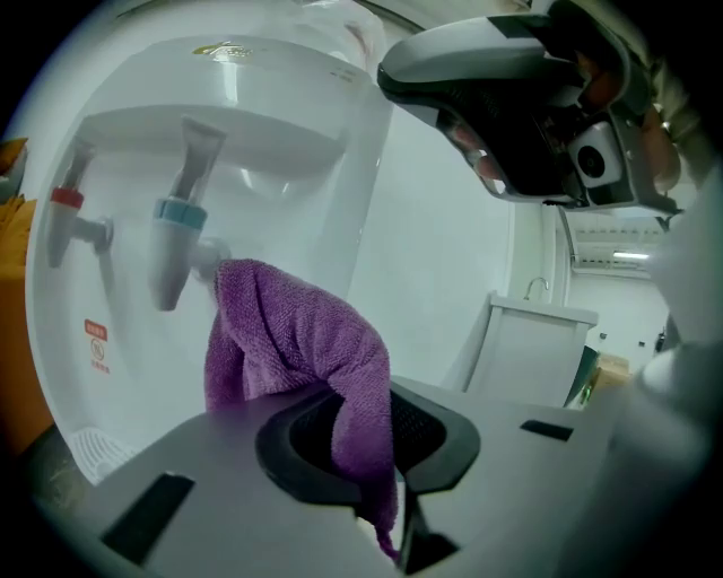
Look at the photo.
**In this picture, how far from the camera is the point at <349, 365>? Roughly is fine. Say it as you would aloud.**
Eight centimetres.

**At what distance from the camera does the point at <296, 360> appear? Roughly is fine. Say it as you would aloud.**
Eight centimetres.

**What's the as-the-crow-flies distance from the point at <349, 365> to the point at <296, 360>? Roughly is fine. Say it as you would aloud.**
Three centimetres.

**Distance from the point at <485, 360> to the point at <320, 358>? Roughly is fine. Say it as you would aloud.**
One hundred centimetres.

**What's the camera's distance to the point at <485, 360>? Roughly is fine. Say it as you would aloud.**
Seventy-four centimetres.

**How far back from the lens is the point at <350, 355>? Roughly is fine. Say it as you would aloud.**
Eight centimetres.

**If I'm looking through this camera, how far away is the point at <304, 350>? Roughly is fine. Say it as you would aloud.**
Eight centimetres.

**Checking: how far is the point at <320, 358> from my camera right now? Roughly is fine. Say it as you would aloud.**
Eight centimetres.

